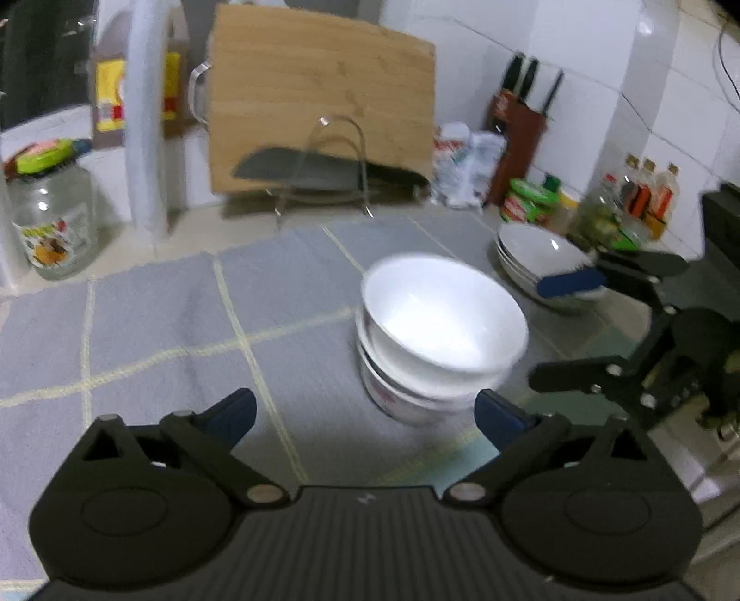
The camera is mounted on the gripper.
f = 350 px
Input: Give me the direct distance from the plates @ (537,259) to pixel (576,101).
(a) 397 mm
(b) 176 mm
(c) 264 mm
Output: a
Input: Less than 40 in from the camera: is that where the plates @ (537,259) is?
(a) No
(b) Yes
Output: b
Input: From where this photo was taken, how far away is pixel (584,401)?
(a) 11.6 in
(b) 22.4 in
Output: a
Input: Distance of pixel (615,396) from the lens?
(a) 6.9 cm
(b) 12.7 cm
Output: b
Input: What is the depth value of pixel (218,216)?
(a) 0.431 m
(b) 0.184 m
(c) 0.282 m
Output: a
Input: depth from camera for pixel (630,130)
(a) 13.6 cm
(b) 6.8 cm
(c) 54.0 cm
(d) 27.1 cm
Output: c
